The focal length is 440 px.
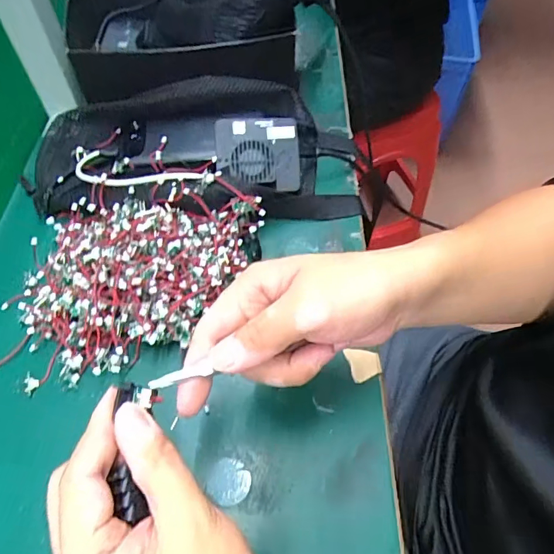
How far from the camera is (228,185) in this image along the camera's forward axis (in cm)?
38.2

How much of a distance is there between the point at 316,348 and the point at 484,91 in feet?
5.00

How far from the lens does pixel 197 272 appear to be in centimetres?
34.6

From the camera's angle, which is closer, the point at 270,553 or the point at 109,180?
the point at 270,553

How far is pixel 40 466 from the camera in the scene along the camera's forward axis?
0.30 m

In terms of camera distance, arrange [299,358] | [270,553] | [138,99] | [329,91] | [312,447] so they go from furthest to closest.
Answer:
[329,91], [138,99], [312,447], [270,553], [299,358]

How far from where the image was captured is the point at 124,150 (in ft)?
1.46

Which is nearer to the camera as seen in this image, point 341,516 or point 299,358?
point 299,358

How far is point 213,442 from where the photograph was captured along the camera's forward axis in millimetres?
314

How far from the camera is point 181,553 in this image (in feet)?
0.64

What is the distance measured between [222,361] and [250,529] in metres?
0.13

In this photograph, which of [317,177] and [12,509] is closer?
[12,509]

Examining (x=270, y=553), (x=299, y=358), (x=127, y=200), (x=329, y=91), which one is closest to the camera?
(x=299, y=358)

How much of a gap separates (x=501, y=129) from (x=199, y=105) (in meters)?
1.50

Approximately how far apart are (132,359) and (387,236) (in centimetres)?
95.3

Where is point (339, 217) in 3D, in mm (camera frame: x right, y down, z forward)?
(60, -57, 429)

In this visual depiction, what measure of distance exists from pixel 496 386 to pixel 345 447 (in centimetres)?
15.4

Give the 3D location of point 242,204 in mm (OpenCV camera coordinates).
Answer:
(-30, -63, 381)

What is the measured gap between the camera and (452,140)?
1502 millimetres

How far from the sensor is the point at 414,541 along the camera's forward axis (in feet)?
1.29

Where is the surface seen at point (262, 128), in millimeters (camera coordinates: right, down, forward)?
(-13, -137, 409)

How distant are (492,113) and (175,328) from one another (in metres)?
1.57

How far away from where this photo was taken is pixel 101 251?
33.0 centimetres
